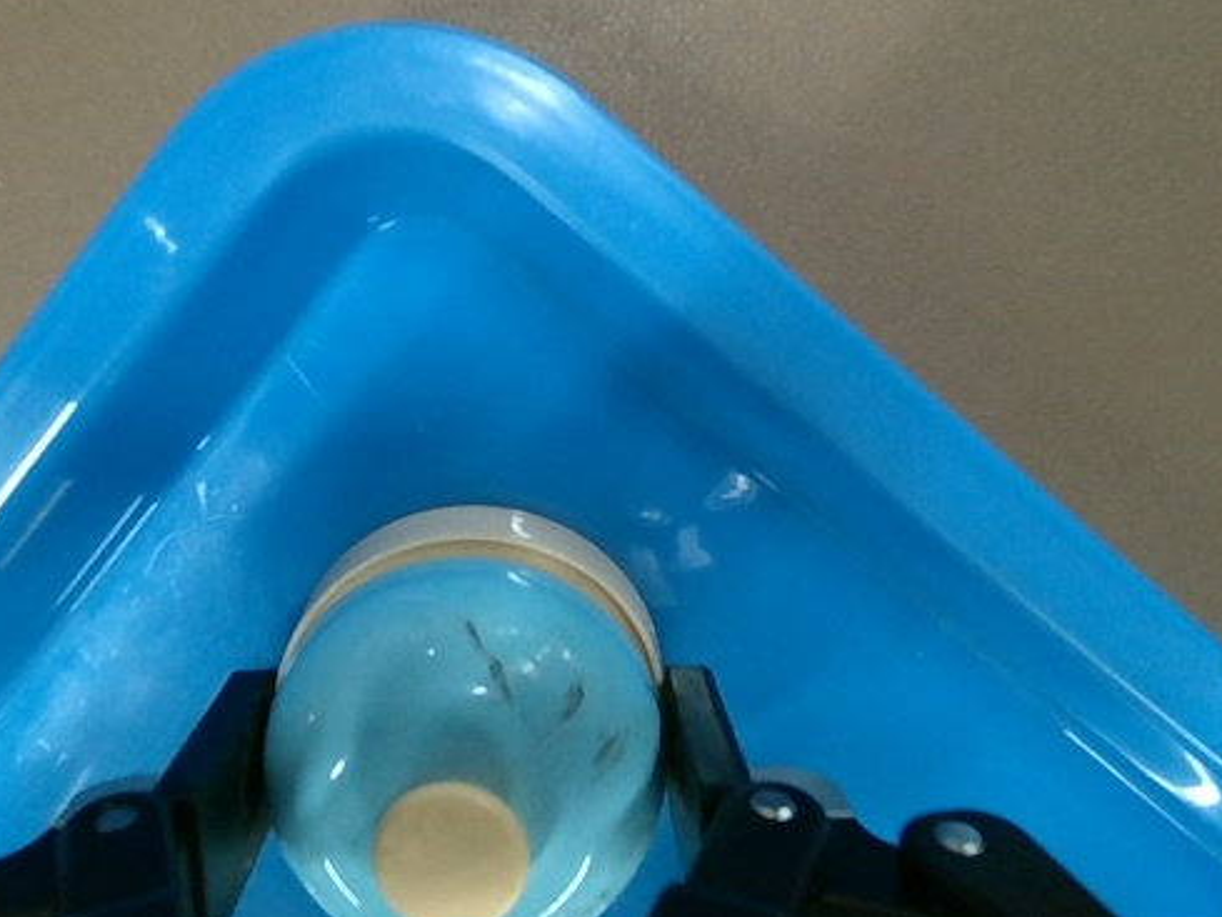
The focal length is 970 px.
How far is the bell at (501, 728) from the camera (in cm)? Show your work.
Real size ≈ 5.5 cm
Edge pixels: (268, 728), (663, 728)
Size in the image = 663 − 268 = 395 px
Distance from the camera = focal length × real size ÷ size in the image = 970 × 5.5 ÷ 395 = 13.5 cm
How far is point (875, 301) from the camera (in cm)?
15.4
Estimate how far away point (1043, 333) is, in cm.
15.4
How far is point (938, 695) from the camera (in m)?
0.160
